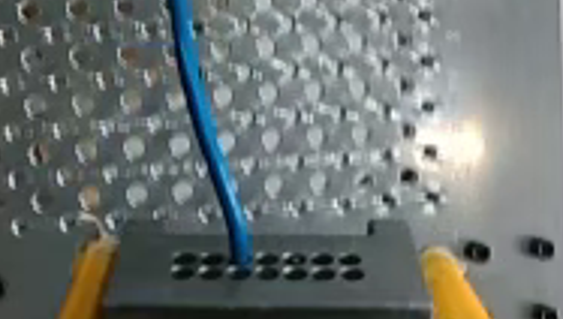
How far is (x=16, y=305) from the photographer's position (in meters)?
0.39

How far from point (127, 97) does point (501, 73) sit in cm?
16.4

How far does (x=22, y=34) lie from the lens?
0.38m

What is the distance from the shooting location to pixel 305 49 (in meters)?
0.39

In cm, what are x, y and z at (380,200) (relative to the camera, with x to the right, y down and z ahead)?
(4.4, 1.8, 40.1)

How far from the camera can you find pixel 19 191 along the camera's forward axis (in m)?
0.38

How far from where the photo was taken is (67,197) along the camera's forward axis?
1.260 ft

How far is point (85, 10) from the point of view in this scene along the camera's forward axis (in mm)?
381

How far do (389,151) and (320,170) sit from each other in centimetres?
3.2

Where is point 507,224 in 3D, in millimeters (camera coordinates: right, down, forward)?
(101, 29, 409)

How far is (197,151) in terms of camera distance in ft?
1.28

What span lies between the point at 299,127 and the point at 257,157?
2.3 centimetres

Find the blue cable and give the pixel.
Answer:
(191, 55)

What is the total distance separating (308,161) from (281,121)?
0.069ft

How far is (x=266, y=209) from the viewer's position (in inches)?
15.56
